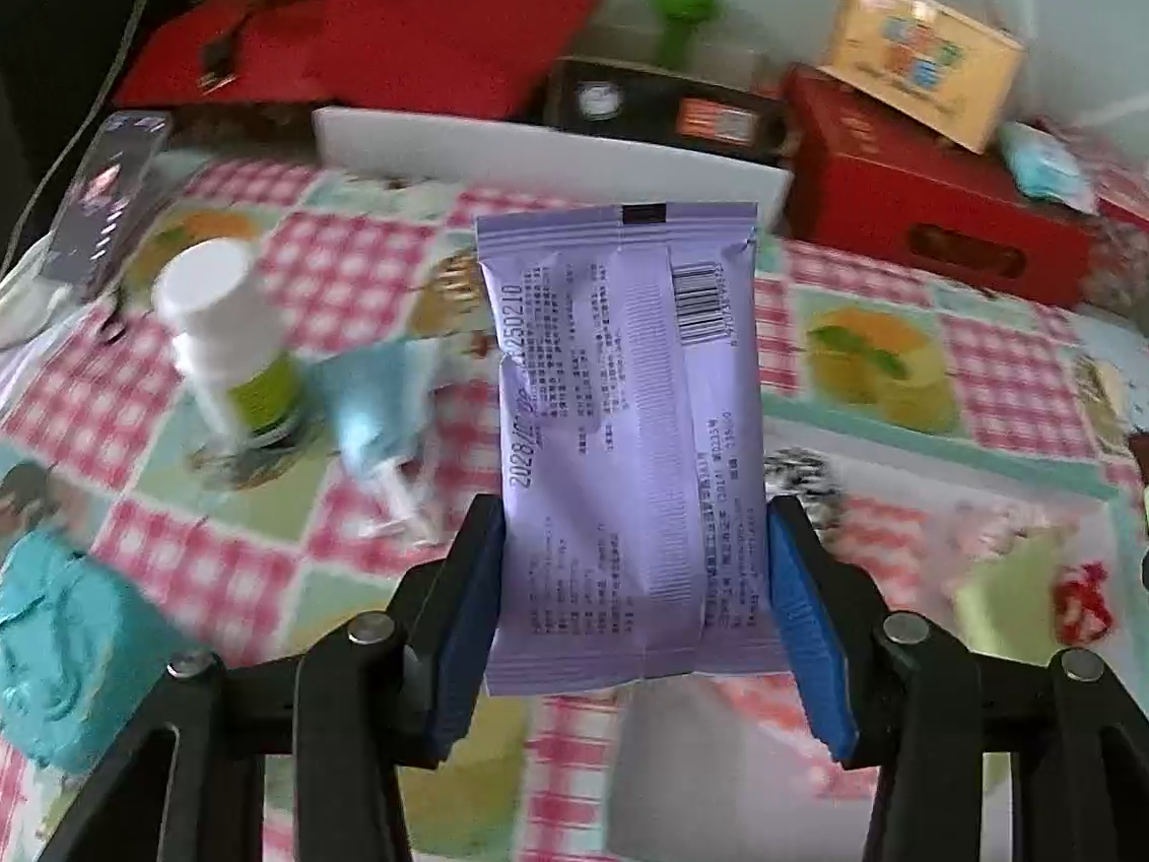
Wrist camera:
Question: I'd like to know the width of the purple packet at [635, 553]. In mm, please. Answer in JSON.
Answer: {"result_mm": 50}

Question: Which object lies further away from the lens, the purple packet at [635, 553] or the white bottle at [241, 375]? Answer in JSON.
Answer: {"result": "white bottle"}

Question: Checking: how far is the white bottle at [241, 375] from the purple packet at [635, 553]? In mm, please. Answer in JSON.
Answer: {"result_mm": 226}

